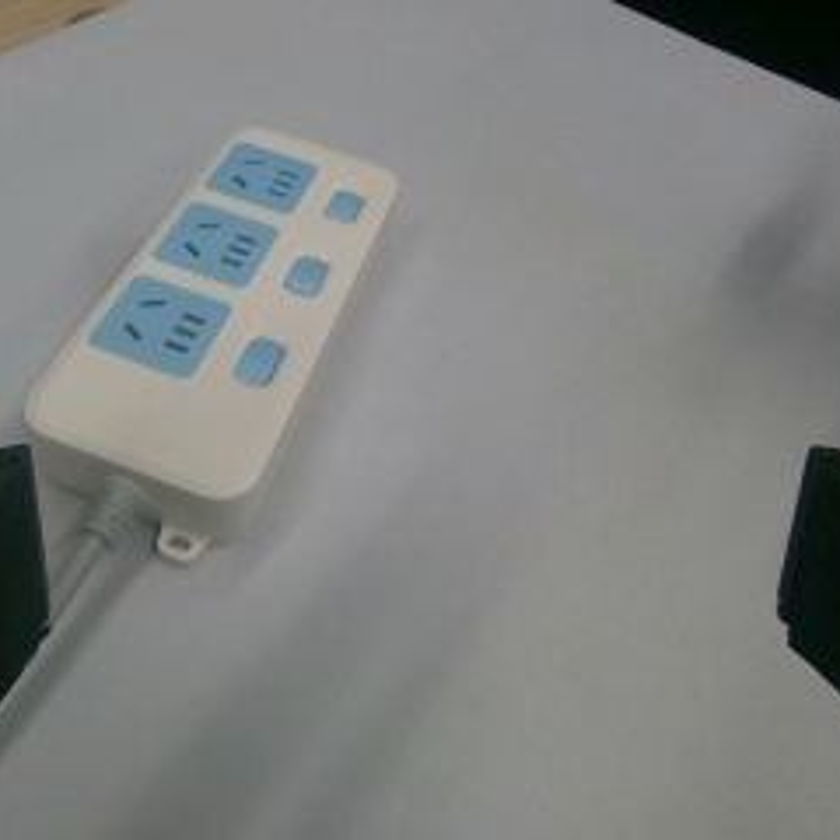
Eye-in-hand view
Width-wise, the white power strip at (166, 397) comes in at 7.3 centimetres.
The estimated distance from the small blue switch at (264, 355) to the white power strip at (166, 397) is 3.4 centimetres.
